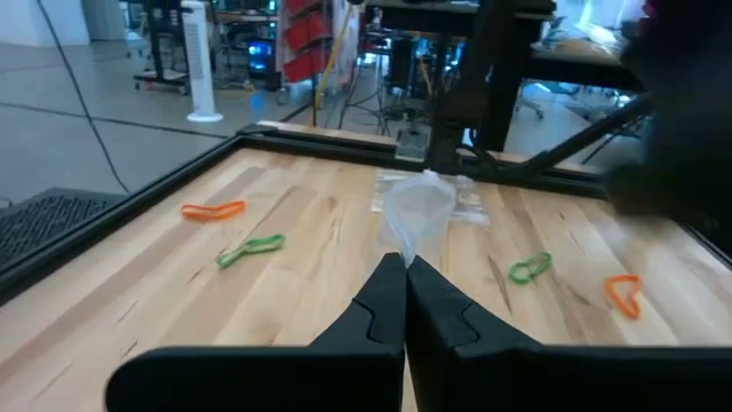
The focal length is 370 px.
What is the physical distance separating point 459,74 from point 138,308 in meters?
0.49

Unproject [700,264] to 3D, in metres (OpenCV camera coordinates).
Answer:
(0.421, 0.070, 0.466)

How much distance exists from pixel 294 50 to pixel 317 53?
23.4 cm

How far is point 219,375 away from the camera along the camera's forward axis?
0.04m

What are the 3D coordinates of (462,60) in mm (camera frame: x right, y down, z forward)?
(132, -212, 523)

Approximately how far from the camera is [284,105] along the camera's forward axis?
389.7 cm

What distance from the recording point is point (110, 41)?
496.1cm

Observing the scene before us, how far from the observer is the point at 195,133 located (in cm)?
297.3

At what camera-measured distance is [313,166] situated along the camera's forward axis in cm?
63.5

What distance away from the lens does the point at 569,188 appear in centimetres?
62.0

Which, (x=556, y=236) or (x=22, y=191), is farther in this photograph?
(x=22, y=191)

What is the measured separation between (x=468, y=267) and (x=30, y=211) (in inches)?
32.28

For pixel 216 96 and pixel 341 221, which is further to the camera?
pixel 216 96

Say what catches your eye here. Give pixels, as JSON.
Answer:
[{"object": "clear plastic zip bag", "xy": [422, 212]}]

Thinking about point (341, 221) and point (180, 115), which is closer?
point (341, 221)

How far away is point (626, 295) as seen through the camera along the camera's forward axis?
1.290 feet

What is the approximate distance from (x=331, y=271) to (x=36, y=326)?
24.5 centimetres

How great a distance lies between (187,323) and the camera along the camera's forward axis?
1.008 feet
